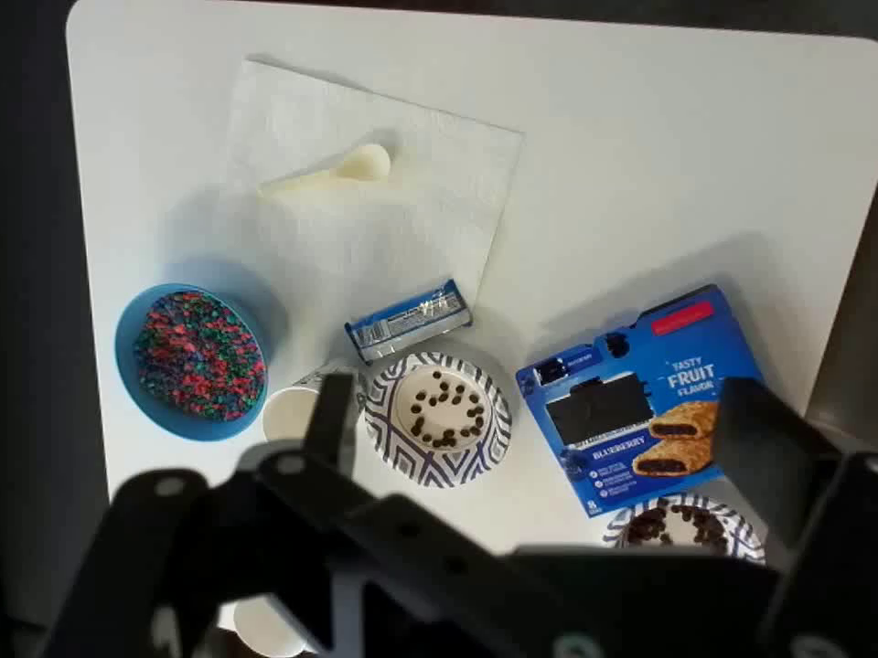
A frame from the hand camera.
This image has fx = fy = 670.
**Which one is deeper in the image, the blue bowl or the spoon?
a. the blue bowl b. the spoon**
a

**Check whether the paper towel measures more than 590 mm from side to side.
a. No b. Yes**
a

